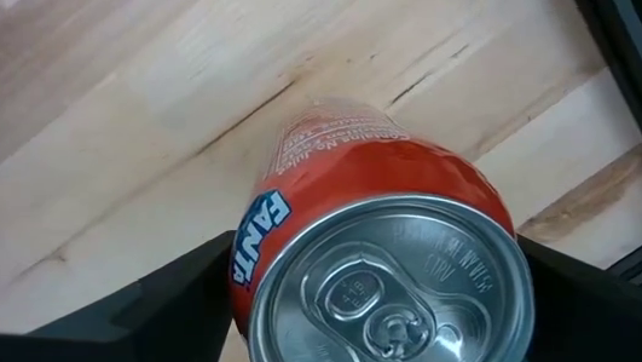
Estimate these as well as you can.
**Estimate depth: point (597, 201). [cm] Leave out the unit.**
20.3

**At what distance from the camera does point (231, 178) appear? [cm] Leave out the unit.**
19.2

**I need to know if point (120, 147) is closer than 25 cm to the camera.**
yes

